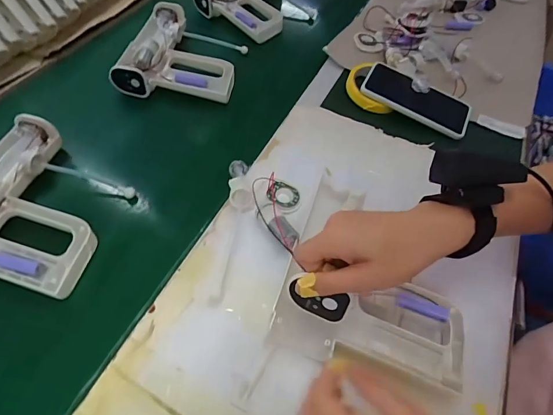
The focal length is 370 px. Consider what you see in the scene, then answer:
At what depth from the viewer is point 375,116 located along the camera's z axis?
1.834ft

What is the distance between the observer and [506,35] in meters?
0.748

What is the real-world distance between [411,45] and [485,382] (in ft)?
1.721

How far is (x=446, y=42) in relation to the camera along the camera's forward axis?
66.4cm

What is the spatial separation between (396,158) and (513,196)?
19.9cm

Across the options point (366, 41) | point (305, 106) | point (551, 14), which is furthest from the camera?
point (551, 14)

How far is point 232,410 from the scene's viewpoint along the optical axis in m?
0.332

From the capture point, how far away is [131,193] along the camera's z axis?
0.479 metres

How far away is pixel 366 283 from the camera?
29.2cm

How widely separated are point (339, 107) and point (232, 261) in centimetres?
29.5

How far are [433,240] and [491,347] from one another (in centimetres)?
17.3

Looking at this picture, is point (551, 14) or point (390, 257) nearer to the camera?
point (390, 257)

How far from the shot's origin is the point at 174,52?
62.0cm

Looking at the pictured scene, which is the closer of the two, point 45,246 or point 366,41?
point 45,246

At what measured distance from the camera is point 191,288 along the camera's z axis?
0.394 meters

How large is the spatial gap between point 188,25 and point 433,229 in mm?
594

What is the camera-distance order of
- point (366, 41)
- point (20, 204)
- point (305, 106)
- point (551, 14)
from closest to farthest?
point (20, 204), point (305, 106), point (366, 41), point (551, 14)

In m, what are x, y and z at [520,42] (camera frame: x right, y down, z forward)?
(0.508, -0.345, 0.756)

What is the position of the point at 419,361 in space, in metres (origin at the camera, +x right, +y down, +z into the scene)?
(0.131, 0.140, 0.343)

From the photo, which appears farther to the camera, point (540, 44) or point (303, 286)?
point (540, 44)

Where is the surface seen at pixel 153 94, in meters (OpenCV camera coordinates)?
(-0.197, -0.182, 0.599)

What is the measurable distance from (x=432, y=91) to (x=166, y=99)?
419 mm

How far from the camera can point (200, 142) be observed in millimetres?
648
